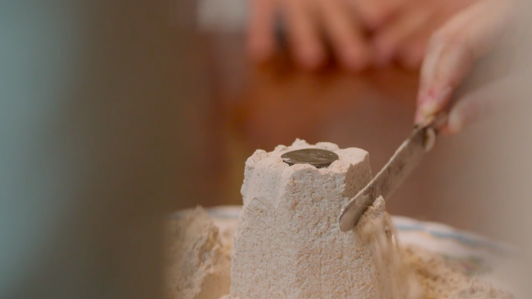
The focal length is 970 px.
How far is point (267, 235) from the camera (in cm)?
40.3
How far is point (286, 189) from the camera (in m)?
0.39
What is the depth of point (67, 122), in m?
0.22
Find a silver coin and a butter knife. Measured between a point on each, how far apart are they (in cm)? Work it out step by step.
Silver coin: at (310, 157), depth ≈ 40.7 cm
Butter knife: at (390, 174), depth ≈ 42.3 cm
Gap in the image plane ≈ 3.5 cm
Depth gap = 42.3 − 40.7 = 1.6 cm
Total distance = √(gap in the image plane² + depth gap²) = √(3.5² + 1.6²) = 3.8 cm
